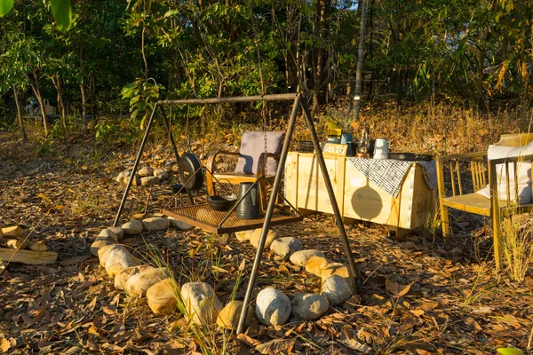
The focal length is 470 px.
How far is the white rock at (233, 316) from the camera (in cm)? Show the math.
Opposite edges: (217, 317), (252, 316)
Physical size ≈ 16.5 cm
Size in pixels = √((252 − 217)² + (317 − 316)²) = 35 px
Depth = focal length × physical size ÷ size in pixels = 470 × 16.5 ÷ 35 = 221.6 cm
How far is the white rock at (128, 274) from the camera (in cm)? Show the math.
Opposite edges: (116, 289), (144, 264)
Physical size ≈ 21.0 cm
Size in pixels = √((144 − 116)² + (289 − 264)²) = 38 px
Depth = focal length × physical size ÷ size in pixels = 470 × 21.0 ÷ 38 = 259.7 cm
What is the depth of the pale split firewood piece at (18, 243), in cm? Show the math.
Opposite edges: (6, 242), (28, 245)
Physical size ≈ 14.4 cm
Size in pixels = √((28 − 6)² + (245 − 242)²) = 22 px
Depth = focal length × physical size ÷ size in pixels = 470 × 14.4 ÷ 22 = 307.6 cm
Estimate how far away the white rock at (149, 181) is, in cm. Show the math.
Opposite edges: (140, 182), (159, 180)
Physical size ≈ 22.4 cm
Size in pixels = √((159 − 140)² + (182 − 180)²) = 19 px
Depth = focal length × physical size ÷ size in pixels = 470 × 22.4 ÷ 19 = 554.1 cm
